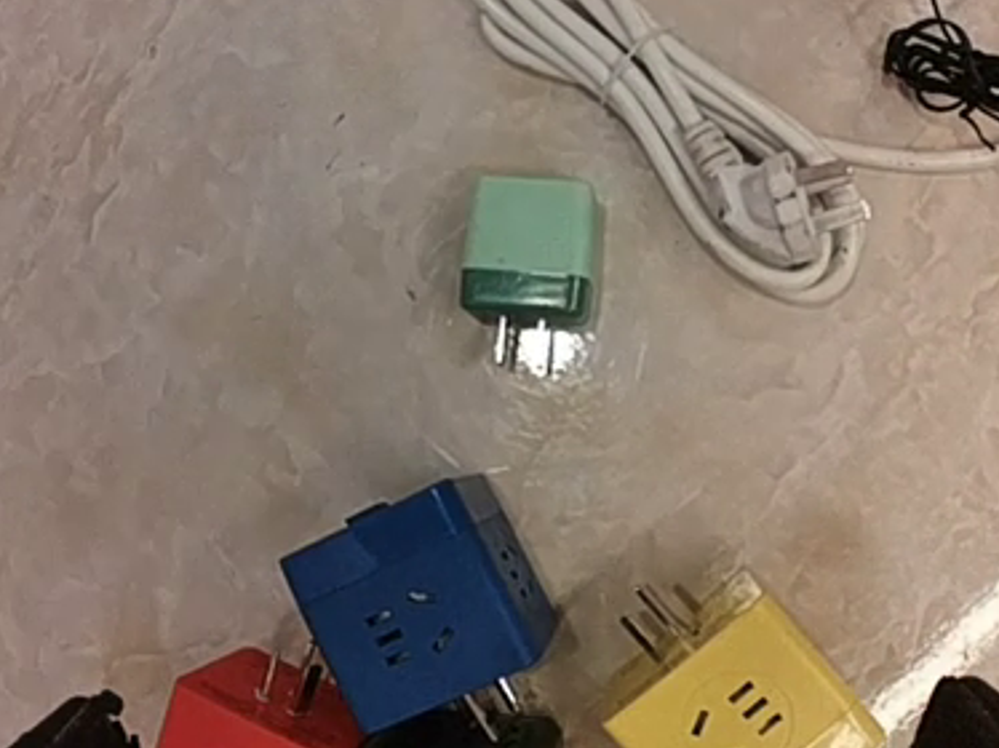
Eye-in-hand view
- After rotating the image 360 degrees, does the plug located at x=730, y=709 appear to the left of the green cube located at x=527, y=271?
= no
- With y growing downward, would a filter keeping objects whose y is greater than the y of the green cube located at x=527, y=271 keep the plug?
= yes
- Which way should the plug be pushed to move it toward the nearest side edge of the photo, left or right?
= right
